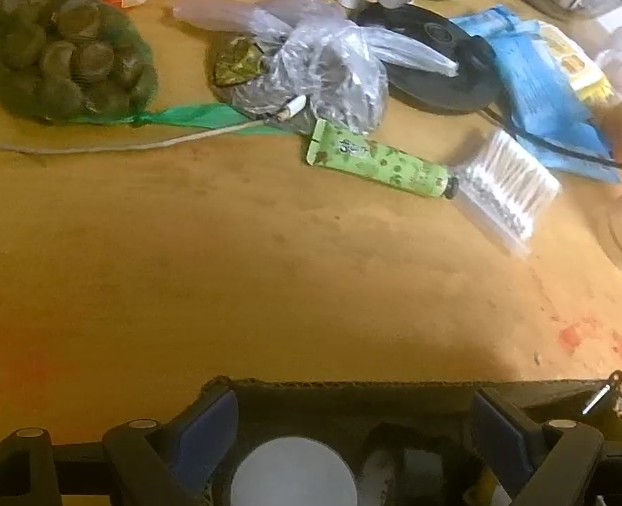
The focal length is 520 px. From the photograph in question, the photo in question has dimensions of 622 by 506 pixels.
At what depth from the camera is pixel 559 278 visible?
1.168 feet

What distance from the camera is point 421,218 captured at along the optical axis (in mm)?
346

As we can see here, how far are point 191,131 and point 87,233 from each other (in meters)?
0.10

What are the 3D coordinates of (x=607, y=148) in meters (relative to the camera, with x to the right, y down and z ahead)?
(0.287, -0.106, 0.438)

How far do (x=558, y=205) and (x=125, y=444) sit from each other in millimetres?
398

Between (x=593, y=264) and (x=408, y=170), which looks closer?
(x=408, y=170)

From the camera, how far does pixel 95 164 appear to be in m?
0.30

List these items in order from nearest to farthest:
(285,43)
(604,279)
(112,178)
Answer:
(112,178) < (285,43) < (604,279)

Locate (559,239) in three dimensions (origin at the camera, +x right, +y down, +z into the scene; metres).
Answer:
(0.196, -0.012, 0.377)

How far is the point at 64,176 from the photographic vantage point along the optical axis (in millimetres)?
287

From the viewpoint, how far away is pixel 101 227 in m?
0.28

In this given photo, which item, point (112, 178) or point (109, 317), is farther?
point (112, 178)

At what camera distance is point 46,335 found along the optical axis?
0.793ft

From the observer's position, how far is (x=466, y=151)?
39.2 cm

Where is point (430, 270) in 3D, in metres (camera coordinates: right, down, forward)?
(0.077, 0.011, 0.327)

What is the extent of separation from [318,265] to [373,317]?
44 millimetres

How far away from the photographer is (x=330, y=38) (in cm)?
32.8

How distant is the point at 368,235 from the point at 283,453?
172mm

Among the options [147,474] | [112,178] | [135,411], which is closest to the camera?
[147,474]

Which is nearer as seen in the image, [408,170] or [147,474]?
[147,474]

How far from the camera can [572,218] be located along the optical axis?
39.5cm

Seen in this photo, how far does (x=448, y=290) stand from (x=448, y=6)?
0.35 meters

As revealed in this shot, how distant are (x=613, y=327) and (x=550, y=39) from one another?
11.94 inches
